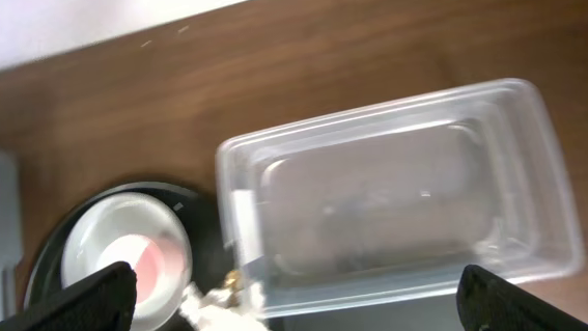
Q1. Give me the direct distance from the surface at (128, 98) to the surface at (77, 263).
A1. I get 24.6 centimeters.

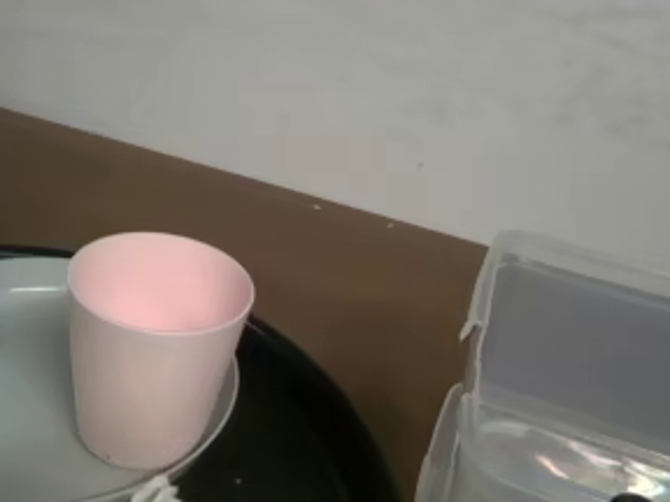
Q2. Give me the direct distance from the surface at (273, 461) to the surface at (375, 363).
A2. I get 12.1 centimeters.

